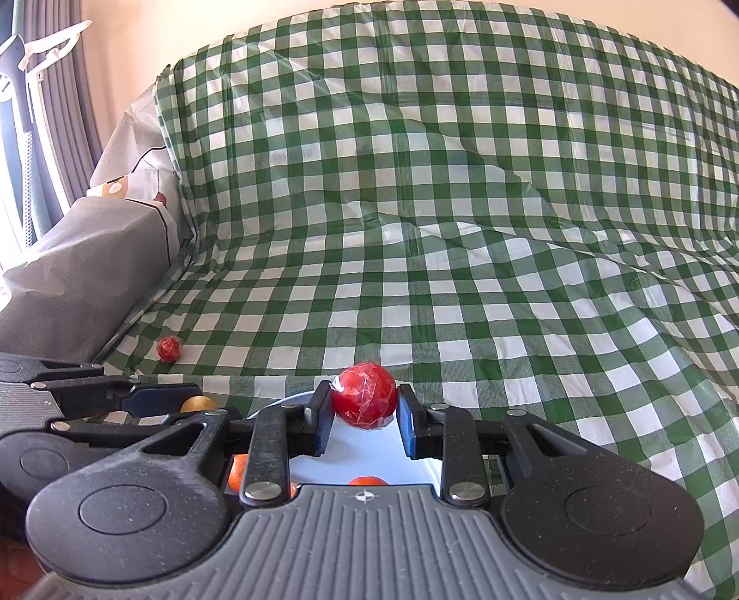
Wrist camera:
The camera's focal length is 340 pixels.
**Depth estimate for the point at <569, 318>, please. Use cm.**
37.2 centimeters.

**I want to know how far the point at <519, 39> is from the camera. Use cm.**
43.3 centimeters.

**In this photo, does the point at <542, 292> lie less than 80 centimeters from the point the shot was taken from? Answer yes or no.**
Yes.

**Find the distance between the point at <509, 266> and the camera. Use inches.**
18.0 inches.

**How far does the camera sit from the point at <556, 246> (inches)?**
17.3 inches.

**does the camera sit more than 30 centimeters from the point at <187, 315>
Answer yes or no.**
Yes.

